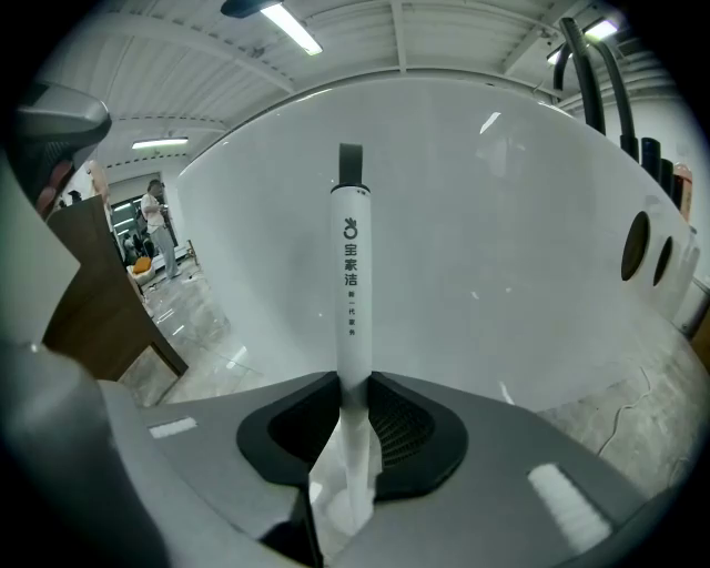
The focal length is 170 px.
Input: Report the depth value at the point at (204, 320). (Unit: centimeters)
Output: The point at (204, 320) sits 77.7 cm from the camera.
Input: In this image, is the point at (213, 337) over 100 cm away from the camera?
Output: no
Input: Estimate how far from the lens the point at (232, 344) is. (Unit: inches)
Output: Seen from the camera, the point at (232, 344) lies at a depth of 23.9 in.
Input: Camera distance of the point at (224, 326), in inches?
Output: The range from the camera to the point at (224, 326) is 28.2 in.
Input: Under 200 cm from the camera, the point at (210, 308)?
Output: yes
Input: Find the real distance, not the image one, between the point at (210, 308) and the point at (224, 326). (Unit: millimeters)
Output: In the real scene, the point at (210, 308) and the point at (224, 326) are separated by 325 mm, point to point.
